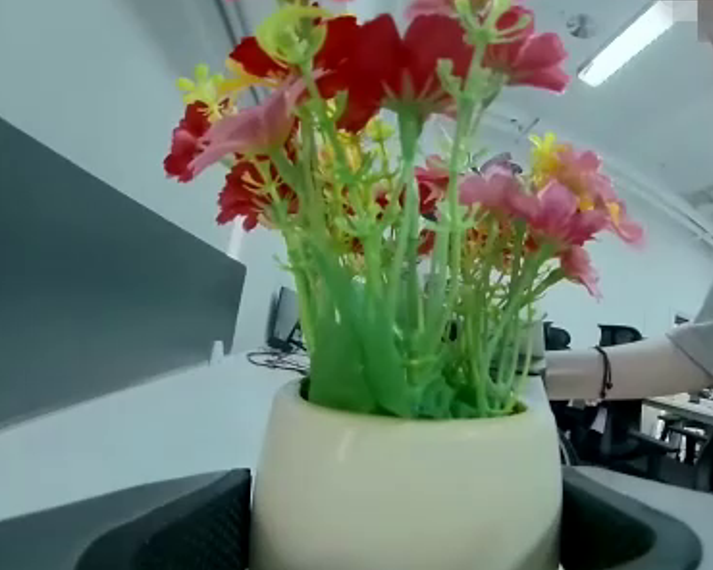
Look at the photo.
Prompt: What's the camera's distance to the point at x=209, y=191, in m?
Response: 1.03 m

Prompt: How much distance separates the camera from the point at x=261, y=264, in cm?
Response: 122 cm

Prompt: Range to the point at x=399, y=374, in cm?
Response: 7 cm

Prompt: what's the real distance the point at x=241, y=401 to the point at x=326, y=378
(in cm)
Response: 46 cm

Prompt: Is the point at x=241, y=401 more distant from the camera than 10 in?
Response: yes

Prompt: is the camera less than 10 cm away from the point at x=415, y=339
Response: yes

